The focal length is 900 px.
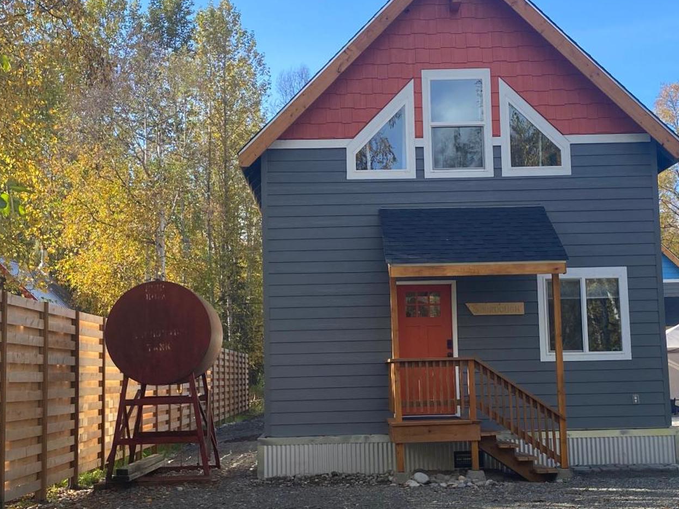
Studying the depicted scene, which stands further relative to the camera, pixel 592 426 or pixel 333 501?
pixel 592 426

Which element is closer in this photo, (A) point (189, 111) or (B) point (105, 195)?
(B) point (105, 195)

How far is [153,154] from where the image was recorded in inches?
1175

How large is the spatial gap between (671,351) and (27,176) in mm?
18439

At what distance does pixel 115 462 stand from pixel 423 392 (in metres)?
4.52

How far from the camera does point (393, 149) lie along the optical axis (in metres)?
13.7

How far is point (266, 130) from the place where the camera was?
13082 millimetres

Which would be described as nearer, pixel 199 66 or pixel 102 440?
pixel 102 440

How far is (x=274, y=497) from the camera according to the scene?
10.8m

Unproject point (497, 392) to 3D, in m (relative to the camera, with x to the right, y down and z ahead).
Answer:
(2.31, 2.03, 13.12)

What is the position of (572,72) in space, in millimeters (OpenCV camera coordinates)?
(3540, -2765, 13663)

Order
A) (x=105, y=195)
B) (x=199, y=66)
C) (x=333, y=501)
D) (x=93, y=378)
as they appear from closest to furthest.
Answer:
(x=333, y=501)
(x=93, y=378)
(x=105, y=195)
(x=199, y=66)

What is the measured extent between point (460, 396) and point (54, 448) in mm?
5589

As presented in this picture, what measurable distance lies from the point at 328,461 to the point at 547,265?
13.9ft

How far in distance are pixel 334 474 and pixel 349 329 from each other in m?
2.09

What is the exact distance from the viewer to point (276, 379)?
13.1 m

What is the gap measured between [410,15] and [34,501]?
8.58 metres

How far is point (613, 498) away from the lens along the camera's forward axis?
10089 millimetres

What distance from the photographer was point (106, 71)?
13571mm

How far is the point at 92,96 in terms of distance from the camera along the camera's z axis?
2778 cm

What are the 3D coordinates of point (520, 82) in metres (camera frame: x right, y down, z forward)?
(2.75, -2.61, 13.68)

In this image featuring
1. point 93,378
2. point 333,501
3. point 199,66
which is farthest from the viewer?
point 199,66

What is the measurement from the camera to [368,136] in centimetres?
1357
